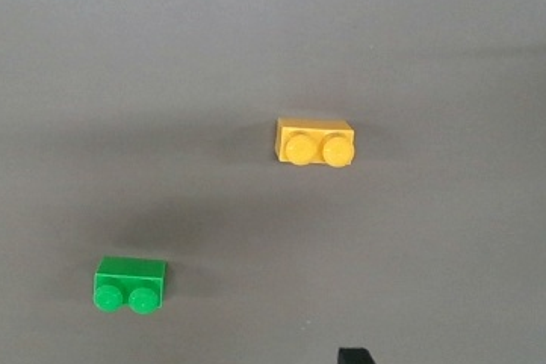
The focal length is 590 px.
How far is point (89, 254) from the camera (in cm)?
56.4
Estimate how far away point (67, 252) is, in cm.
56.4
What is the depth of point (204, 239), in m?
0.560
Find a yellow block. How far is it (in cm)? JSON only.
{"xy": [306, 139], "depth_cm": 49.1}
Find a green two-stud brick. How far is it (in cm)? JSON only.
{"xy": [127, 281], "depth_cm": 53.1}
